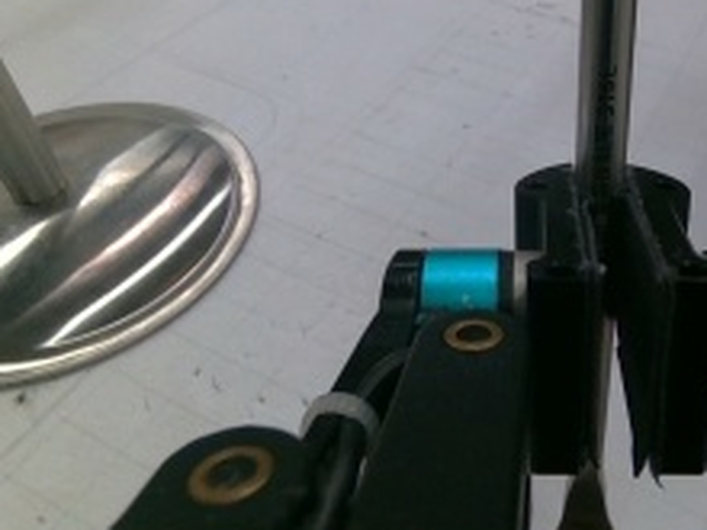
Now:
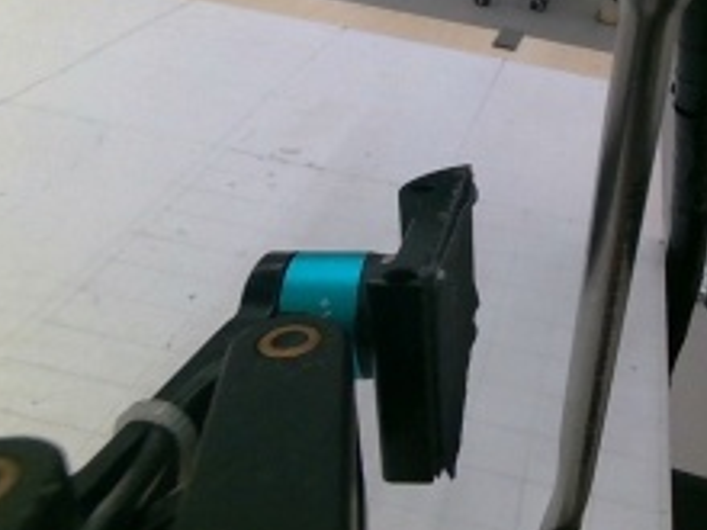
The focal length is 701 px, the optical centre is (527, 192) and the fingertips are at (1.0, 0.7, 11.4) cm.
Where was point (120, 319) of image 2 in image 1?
[410, 138]
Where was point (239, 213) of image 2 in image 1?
[502, 59]
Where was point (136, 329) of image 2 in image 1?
[422, 147]
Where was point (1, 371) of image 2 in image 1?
[327, 167]
